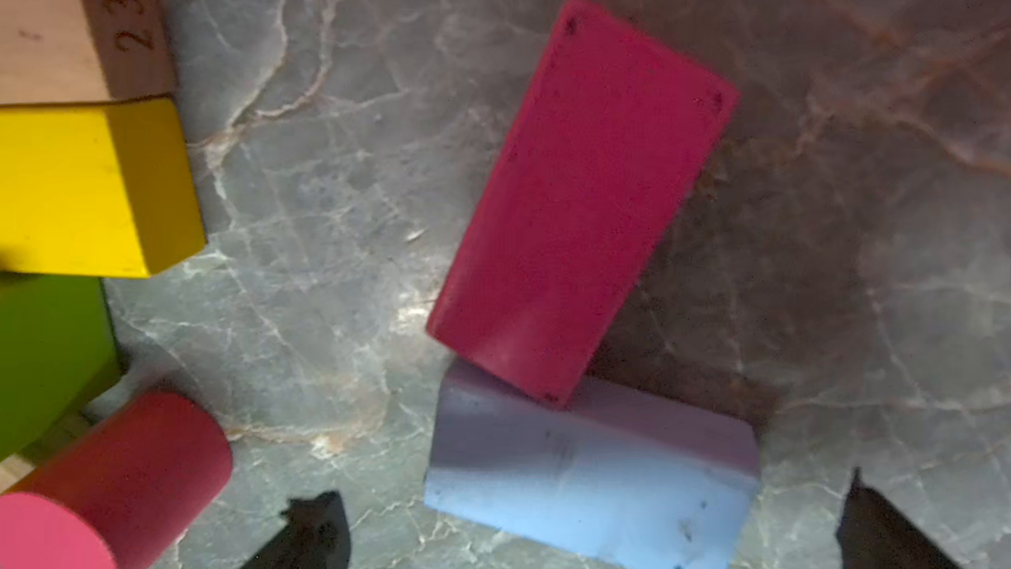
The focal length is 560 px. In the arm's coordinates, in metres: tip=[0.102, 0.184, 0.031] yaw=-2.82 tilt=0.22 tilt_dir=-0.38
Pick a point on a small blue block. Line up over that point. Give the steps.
Small blue block: pixel (623, 478)
Going straight down, the gripper lands at: (600, 484)
Gap right in the image: about 0.004 m
Gap up in the image: about 0.003 m
Image right, in the arm's axes = (cos(yaw), sin(yaw)) = (cos(-2.82), sin(-2.82)) = (-0.949, -0.316)
Image up, in the arm's axes = (-sin(yaw), cos(yaw)) = (0.316, -0.949)
Move = gap right * image right + gap up * image up = 0.004 * (-0.949, -0.316) + 0.003 * (0.316, -0.949) = (-0.003, -0.004) m
Goal = tip + move = (0.102, 0.184) + (-0.003, -0.004) = (0.099, 0.180) m
Distance to move = sqrt((-0.003)^2 + (-0.004)^2) = 0.005 m
Lined up before moving (within 0.02 m)? 0.005 < 0.02, so yes
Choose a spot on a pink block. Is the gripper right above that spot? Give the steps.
Pink block: pixel (623, 116)
Going straight down, the gripper lands at: (600, 484)
Gap right in the image: about 0.003 m
Gap up in the image: about 0.065 m
Image right, in the arm's axes = (cos(yaw), sin(yaw)) = (cos(-2.82), sin(-2.82)) = (-0.949, -0.316)
Image up, in the arm's axes = (-sin(yaw), cos(yaw)) = (0.316, -0.949)
Move = gap right * image right + gap up * image up = 0.003 * (-0.949, -0.316) + 0.065 * (0.316, -0.949) = (0.018, -0.063) m
Goal = tip + move = (0.102, 0.184) + (0.018, -0.063) = (0.120, 0.121) m
Distance to move = sqrt(0.018^2 + (-0.063)^2) = 0.066 m
Lined up (within 0.02 m)? 0.066 >= 0.02, so no
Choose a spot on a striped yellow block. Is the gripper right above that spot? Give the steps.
Striped yellow block: pixel (29, 189)
Going straight down, the gripper lands at: (600, 484)
Gap right in the image: about -0.103 m
Gap up in the image: about 0.050 m
Image right, in the arm's axes = (cos(yaw), sin(yaw)) = (cos(-2.82), sin(-2.82)) = (-0.949, -0.316)
Image up, in the arm's axes = (-sin(yaw), cos(yaw)) = (0.316, -0.949)
Move = gap right * image right + gap up * image up = -0.103 * (-0.949, -0.316) + 0.050 * (0.316, -0.949) = (0.114, -0.015) m
Goal = tip + move = (0.102, 0.184) + (0.114, -0.015) = (0.216, 0.169) m
Distance to move = sqrt(0.114^2 + (-0.015)^2) = 0.115 m
Lined up (within 0.02 m)? 0.115 >= 0.02, so no
